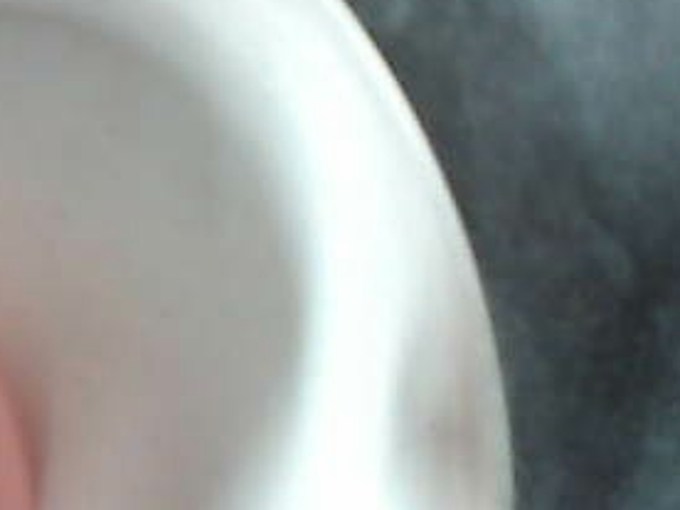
The point at (222, 227) appears at a camera distance of 167 millimeters.
The distance from the camera to the point at (461, 257) is 132 millimeters.
Comparing how far the point at (471, 501) and the point at (13, 397) are from the camera, the nearer is the point at (471, 501).
The depth at the point at (565, 62) is 152 millimeters.
The camera is separated from the point at (178, 45) by 169 millimeters.
